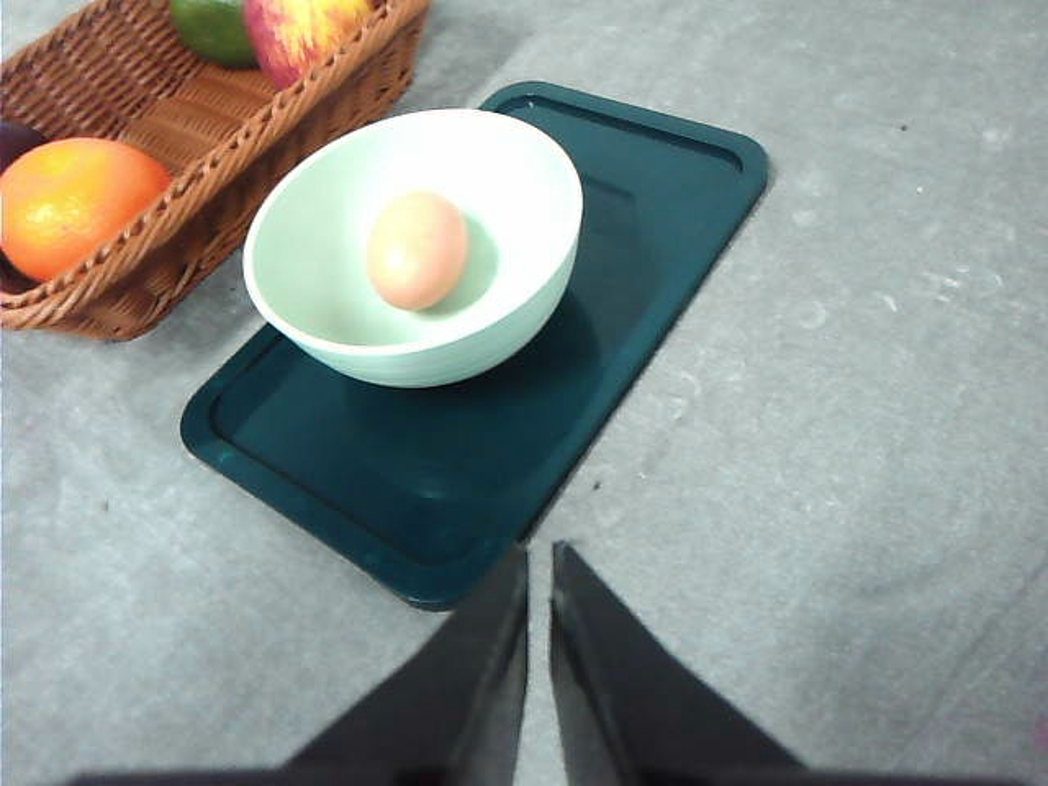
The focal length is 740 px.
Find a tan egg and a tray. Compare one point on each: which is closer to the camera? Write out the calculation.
Tan egg: at (416, 251), depth ≈ 30.9 cm
Tray: at (655, 213), depth ≈ 35.2 cm
Comparison: 30.9 < 35.2
Closer: tan egg
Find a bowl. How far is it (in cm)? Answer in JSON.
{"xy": [500, 187], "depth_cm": 33.0}
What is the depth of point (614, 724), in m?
0.074
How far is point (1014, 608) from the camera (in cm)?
23.8
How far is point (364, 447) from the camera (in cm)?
30.5
